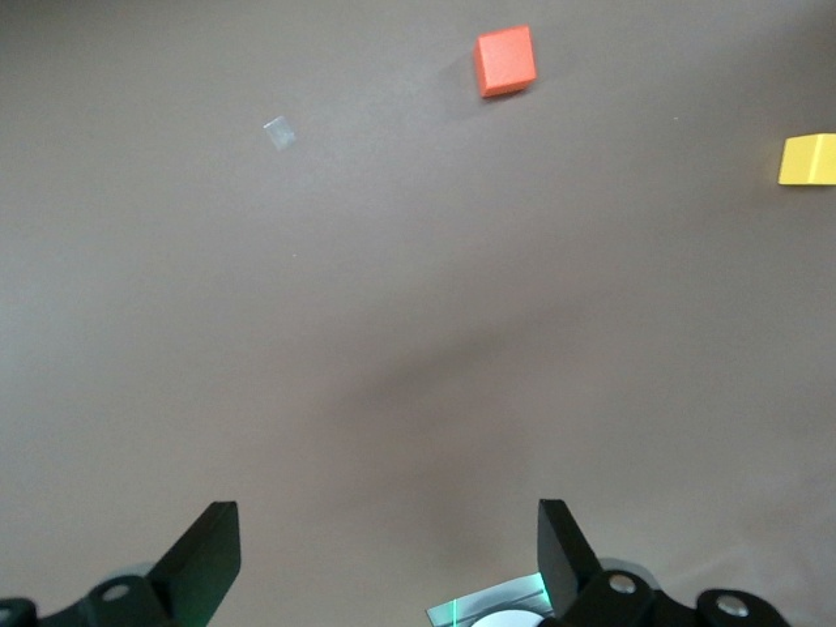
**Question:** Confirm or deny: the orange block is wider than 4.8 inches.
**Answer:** no

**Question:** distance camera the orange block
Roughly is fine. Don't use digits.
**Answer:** nineteen inches

